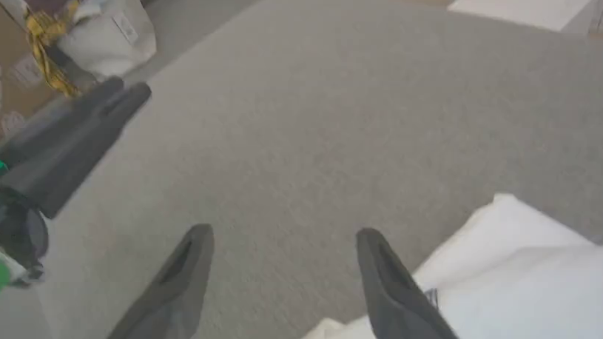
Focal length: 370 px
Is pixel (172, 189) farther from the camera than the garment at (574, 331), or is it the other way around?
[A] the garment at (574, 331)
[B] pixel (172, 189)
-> [B]
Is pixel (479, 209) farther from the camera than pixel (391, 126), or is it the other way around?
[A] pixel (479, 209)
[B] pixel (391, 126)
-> [B]
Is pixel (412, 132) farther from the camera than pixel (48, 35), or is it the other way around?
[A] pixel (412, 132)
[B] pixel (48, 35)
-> [B]
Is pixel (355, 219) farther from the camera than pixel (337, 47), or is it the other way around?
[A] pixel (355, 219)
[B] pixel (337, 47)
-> [B]
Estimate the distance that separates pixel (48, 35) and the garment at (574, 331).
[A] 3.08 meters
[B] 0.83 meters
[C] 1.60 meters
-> [C]
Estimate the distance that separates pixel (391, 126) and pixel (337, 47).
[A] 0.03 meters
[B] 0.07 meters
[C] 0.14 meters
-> [C]
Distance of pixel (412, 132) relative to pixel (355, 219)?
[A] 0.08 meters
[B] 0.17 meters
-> [A]
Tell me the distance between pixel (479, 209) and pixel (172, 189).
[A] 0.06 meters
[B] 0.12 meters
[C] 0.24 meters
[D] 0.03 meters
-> [C]
